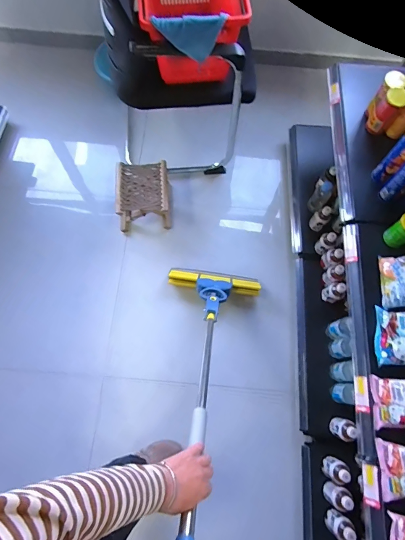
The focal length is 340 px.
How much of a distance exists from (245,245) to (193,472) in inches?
40.82

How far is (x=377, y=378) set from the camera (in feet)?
3.037

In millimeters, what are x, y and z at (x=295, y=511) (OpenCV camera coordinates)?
(322, 830, 1155)

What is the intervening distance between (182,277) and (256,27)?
1.338m

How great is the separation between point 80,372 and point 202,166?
3.437 feet

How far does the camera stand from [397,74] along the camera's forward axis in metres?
1.091

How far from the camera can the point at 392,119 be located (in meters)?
1.129

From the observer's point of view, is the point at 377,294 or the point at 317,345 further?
the point at 317,345

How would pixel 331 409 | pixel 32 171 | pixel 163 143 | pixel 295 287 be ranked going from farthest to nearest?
pixel 32 171
pixel 163 143
pixel 295 287
pixel 331 409

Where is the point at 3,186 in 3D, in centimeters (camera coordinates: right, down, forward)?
(-91.1, -38.2, 153.9)

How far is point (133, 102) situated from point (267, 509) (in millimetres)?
1537

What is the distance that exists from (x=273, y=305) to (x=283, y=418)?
0.422 m

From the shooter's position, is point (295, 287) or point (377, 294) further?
point (295, 287)

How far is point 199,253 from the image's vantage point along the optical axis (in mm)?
1439

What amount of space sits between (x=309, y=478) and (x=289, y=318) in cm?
55.6

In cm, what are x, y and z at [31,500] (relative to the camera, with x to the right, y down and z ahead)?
(-14.1, 19.0, 27.6)

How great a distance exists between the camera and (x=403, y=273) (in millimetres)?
973

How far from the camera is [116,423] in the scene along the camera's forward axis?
1201mm

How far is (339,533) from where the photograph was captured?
3.336 feet

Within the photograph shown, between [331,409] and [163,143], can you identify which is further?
[163,143]

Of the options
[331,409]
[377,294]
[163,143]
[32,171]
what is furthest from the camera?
[32,171]

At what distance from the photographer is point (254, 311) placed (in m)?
1.371

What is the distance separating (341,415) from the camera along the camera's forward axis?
1168 mm
